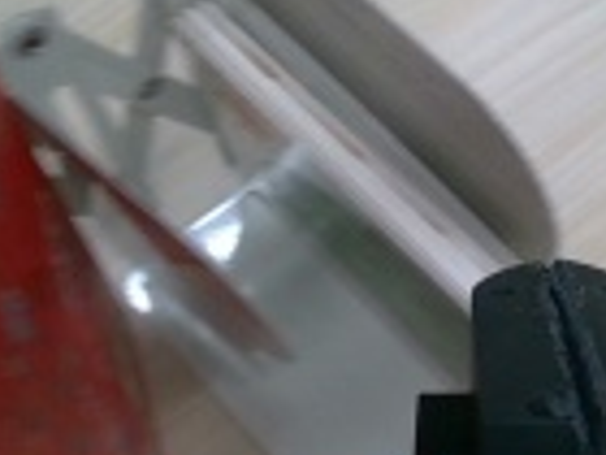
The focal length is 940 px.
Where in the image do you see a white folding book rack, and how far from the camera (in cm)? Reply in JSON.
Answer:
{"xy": [352, 127], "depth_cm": 26.9}

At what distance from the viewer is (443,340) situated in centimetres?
37.1

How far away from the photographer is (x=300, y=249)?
392mm

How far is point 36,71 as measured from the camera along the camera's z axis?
272 mm

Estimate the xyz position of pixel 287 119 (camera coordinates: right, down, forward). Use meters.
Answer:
(-0.003, -0.030, 0.272)

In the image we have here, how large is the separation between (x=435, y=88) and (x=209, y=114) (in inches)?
5.45

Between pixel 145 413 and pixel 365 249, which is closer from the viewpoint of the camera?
pixel 145 413

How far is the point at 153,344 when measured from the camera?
38.3 centimetres

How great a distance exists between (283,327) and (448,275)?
14.0cm

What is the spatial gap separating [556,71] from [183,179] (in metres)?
0.17

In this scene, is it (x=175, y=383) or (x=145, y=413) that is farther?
(x=175, y=383)

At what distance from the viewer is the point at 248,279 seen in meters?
0.39

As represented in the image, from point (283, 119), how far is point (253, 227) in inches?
5.15

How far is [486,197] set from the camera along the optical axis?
24.9cm

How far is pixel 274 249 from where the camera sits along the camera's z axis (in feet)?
1.29

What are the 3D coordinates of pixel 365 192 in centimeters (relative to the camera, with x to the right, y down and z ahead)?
(1.8, -0.9, 26.0)

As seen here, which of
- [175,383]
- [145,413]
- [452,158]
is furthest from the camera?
[175,383]

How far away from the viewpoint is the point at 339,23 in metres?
0.25
